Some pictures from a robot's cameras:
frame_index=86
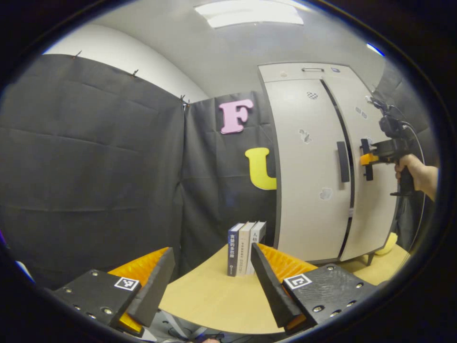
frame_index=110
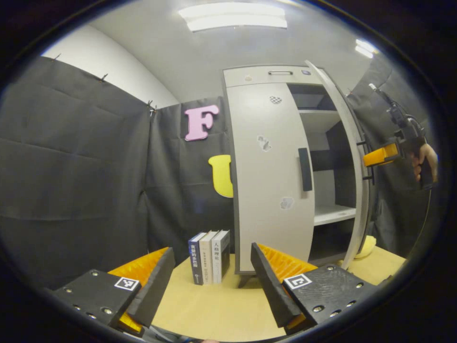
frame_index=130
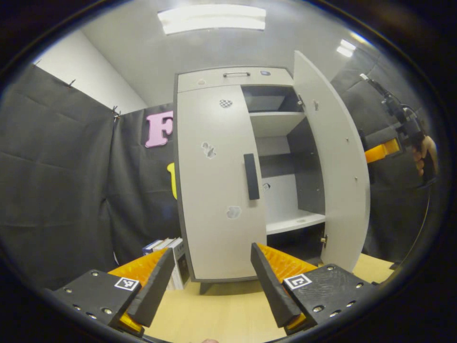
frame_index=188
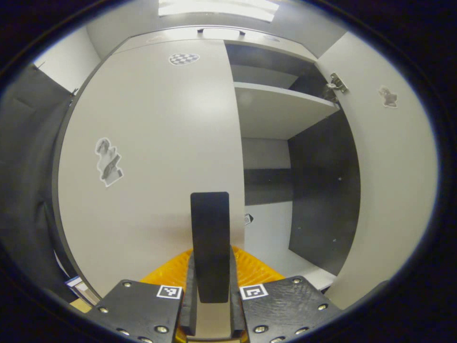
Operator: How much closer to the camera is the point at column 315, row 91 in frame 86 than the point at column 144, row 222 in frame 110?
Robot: 18.3 inches.
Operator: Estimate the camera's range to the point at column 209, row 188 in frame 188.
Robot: 5.2 inches.
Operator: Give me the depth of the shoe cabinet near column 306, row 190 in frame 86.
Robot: 18.1 inches.
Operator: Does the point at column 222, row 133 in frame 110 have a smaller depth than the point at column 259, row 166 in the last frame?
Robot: No.
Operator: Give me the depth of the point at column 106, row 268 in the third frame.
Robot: 22.5 inches.
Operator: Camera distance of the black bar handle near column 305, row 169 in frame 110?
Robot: 16.6 inches.
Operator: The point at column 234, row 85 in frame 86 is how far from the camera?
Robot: 95.9 inches.
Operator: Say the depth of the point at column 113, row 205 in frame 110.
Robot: 28.1 inches.
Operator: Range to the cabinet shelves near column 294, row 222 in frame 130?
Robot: 20.5 inches.
